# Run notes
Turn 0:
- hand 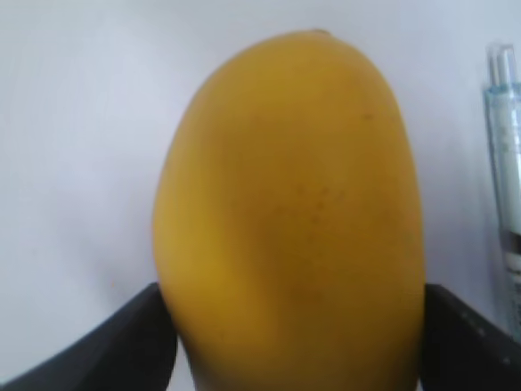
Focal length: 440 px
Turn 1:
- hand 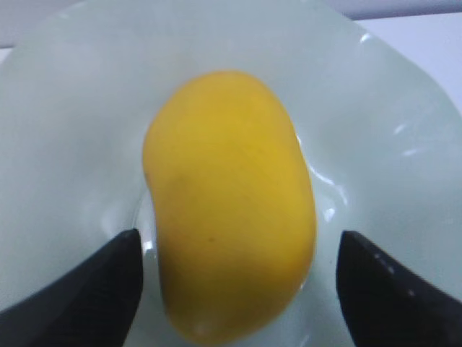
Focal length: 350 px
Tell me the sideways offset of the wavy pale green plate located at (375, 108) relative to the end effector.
right 6.7 centimeters
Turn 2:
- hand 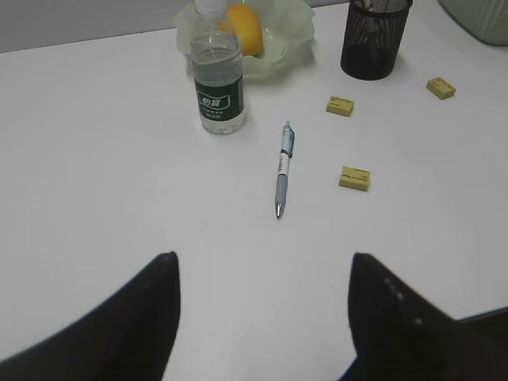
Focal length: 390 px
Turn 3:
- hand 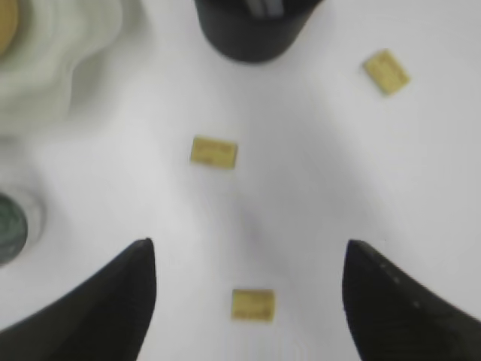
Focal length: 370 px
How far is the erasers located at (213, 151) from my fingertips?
roughly 15.9 centimeters
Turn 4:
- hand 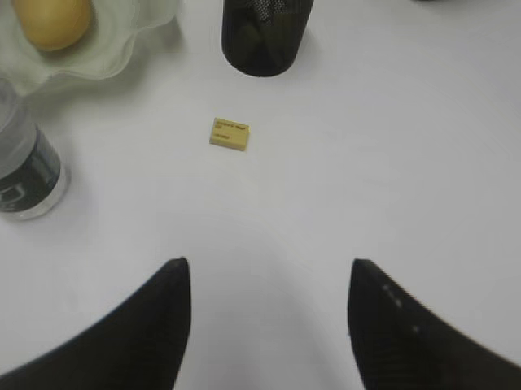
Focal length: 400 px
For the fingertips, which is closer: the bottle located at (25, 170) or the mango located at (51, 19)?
the bottle
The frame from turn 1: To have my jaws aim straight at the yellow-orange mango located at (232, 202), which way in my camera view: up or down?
up
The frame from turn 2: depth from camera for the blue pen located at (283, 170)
roughly 45.2 centimeters
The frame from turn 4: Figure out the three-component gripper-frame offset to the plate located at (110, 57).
left 13.0 centimeters / up 5.1 centimeters / forward 25.3 centimeters
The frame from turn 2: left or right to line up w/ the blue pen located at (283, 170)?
right
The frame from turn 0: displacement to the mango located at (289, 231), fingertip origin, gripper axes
left 0.2 centimeters / up 4.1 centimeters / back 2.6 centimeters
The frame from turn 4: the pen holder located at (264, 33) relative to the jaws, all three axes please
left 0.1 centimeters / up 7.0 centimeters / forward 26.2 centimeters
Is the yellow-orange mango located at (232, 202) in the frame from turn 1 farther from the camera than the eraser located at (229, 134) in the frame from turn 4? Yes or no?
no
